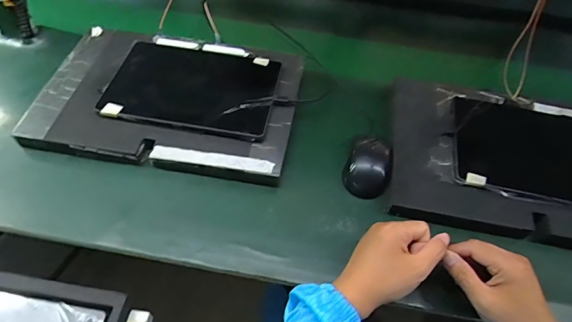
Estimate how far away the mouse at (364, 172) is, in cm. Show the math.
Opposite edges: (367, 137), (367, 199)
Physical span ~ 9.3 cm
Span in the image = 199 - 137 = 62 px
Focal length ~ 380 px
Depth = focal length * physical span / span in the image = 380 * 9.3 / 62 = 57.0 cm
